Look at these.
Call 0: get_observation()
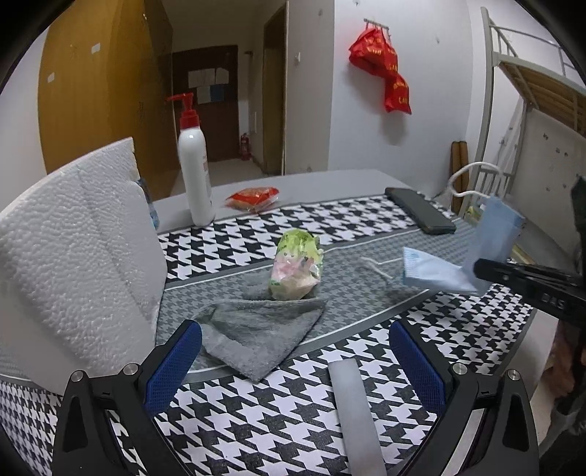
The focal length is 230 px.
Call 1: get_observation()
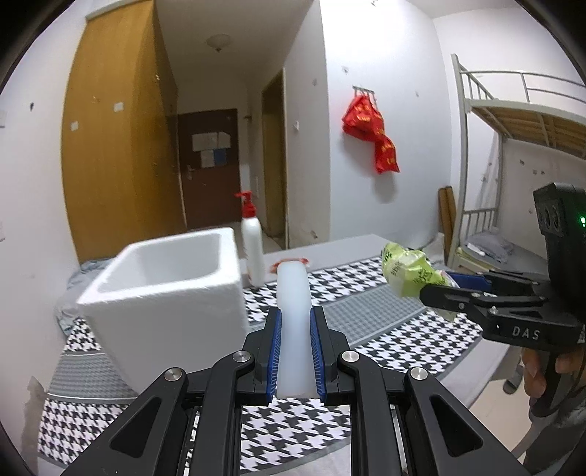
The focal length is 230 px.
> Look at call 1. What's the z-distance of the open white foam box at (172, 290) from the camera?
Around 16.4 centimetres.
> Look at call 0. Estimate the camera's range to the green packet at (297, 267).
The camera is 19.2 centimetres from the green packet at (297, 267).
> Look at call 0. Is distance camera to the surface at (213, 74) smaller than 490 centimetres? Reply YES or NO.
YES
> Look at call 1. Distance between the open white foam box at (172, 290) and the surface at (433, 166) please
I'd say 236.5 centimetres.
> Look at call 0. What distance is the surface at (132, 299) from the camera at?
About 13.8 centimetres.
